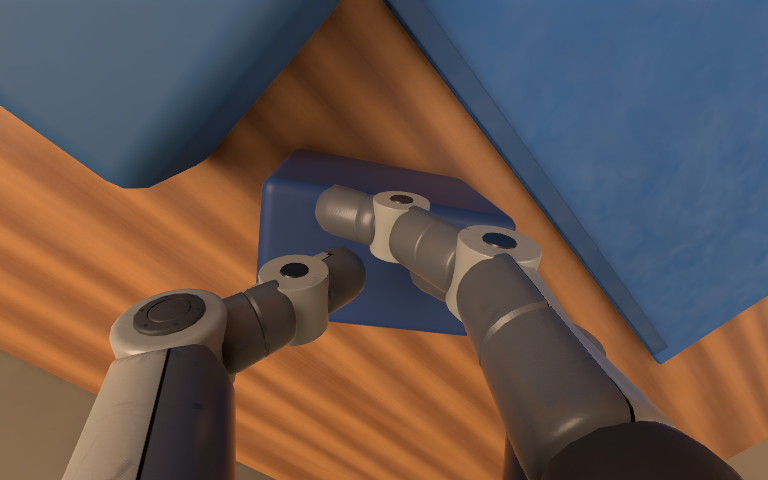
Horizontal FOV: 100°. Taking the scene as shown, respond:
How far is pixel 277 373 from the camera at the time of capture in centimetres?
36.3

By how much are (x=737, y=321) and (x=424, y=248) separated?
0.520 m

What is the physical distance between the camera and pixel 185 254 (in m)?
0.296

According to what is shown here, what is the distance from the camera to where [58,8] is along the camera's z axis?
0.458 ft

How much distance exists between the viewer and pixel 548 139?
0.901ft

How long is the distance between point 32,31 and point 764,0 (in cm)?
46.1

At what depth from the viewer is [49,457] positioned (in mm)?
1047

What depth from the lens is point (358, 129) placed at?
0.266m

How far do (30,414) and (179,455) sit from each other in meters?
1.614

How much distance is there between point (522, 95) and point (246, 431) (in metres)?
0.464

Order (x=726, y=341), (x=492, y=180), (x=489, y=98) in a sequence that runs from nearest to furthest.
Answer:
(x=489, y=98)
(x=492, y=180)
(x=726, y=341)

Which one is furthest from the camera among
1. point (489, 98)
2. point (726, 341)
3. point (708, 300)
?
point (726, 341)

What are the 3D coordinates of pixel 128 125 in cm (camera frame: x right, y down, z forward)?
(-12.5, -5.6, 16.0)

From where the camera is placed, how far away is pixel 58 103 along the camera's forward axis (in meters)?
0.154

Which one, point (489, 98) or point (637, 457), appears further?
point (489, 98)

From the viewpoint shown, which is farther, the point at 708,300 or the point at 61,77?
the point at 708,300

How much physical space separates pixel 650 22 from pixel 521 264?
287 millimetres

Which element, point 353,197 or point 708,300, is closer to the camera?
point 353,197

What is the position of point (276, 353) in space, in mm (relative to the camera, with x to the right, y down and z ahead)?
(-116, 122, 352)

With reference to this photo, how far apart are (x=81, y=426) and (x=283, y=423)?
129.3 cm

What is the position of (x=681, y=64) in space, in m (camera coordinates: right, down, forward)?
(0.237, -0.140, 0.260)

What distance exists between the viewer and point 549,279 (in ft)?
1.132

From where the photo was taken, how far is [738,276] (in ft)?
1.168
